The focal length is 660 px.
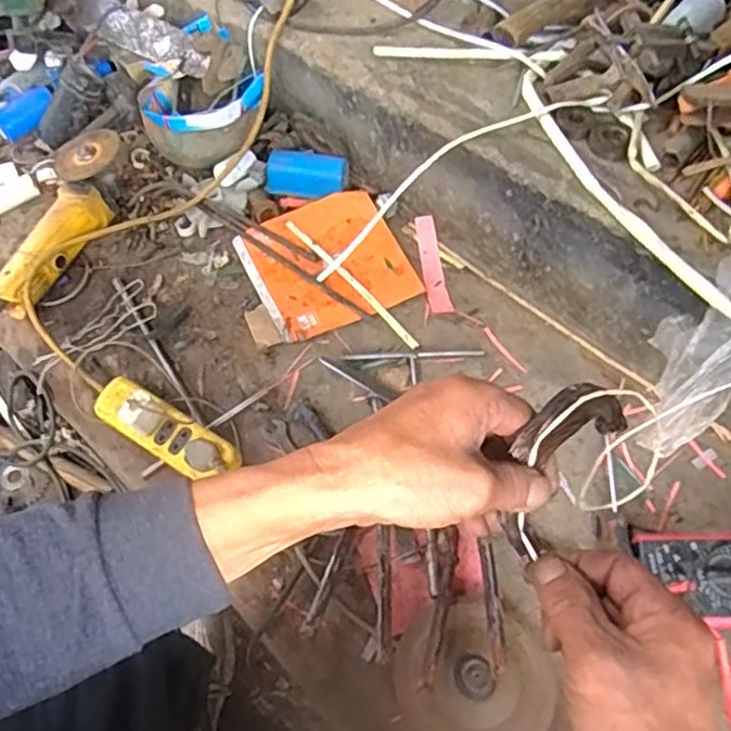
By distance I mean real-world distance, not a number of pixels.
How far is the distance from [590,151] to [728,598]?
0.505 m

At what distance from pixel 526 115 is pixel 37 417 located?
2.677 feet

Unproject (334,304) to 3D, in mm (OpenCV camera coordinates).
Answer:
(-42, -82, 885)

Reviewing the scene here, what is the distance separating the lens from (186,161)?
0.996 m

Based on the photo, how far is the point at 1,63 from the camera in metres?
1.136

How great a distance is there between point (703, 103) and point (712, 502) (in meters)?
0.435

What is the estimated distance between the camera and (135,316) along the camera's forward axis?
0.880 meters

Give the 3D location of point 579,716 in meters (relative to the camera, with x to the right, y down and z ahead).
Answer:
(0.094, 0.154, 0.299)

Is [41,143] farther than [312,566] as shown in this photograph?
Yes

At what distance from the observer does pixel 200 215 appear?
38.26 inches

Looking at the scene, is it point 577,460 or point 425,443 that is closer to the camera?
point 425,443

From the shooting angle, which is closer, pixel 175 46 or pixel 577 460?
pixel 577 460

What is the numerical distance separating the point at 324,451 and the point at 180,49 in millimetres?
923

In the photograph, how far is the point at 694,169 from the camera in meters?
0.751

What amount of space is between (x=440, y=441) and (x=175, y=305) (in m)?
0.667

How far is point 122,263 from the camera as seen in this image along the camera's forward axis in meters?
0.951

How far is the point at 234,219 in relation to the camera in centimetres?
96.9

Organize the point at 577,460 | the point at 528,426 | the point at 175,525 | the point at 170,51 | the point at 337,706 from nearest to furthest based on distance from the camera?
1. the point at 175,525
2. the point at 528,426
3. the point at 337,706
4. the point at 577,460
5. the point at 170,51

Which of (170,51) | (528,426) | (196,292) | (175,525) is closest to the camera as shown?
(175,525)

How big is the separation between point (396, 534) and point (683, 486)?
0.329 m

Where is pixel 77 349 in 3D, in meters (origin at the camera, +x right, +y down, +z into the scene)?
(-0.389, -0.021, 0.877)

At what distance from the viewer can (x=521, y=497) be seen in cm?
35.5

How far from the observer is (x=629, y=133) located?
2.564 feet
